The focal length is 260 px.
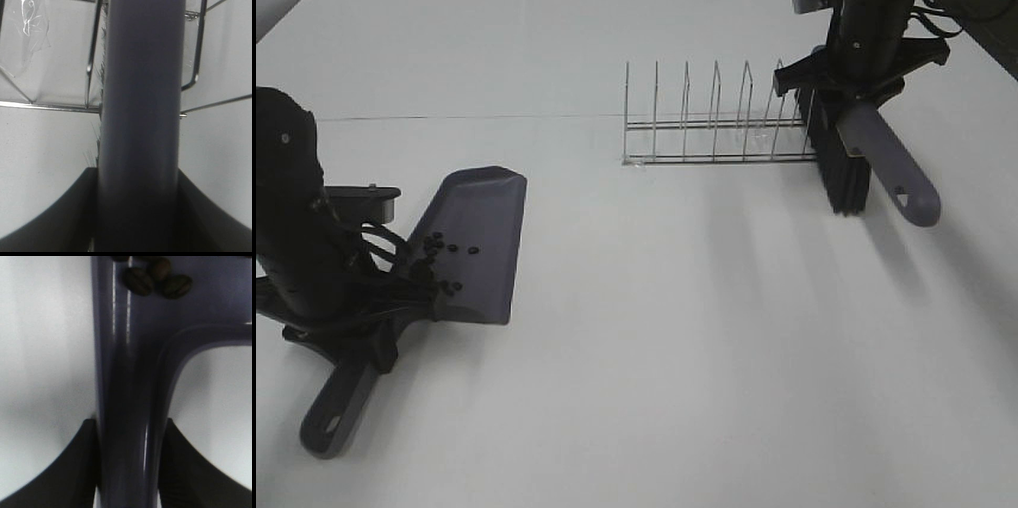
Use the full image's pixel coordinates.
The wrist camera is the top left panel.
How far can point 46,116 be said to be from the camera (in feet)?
0.66

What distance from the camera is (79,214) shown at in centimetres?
8.1

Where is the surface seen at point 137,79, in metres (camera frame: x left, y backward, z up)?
(-0.004, -0.098, 0.018)

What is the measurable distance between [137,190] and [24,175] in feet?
0.43

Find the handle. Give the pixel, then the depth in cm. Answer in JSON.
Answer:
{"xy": [141, 120], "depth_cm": 9.7}

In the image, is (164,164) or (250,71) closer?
(164,164)

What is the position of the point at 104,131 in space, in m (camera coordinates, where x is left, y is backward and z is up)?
(0.008, -0.103, -0.002)

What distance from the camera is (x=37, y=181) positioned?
0.653 ft

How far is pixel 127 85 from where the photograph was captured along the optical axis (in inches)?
3.87

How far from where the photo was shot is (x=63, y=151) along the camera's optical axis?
0.663 feet

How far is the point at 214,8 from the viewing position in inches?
8.64

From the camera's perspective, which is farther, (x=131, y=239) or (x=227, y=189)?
(x=227, y=189)

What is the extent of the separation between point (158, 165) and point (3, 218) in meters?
0.15

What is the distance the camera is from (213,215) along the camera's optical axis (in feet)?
0.26

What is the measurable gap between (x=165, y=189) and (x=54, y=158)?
12.5 centimetres

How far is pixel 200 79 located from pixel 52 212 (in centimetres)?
17.4

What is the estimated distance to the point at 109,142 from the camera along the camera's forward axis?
9.9 centimetres

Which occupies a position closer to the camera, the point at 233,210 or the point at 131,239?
the point at 131,239
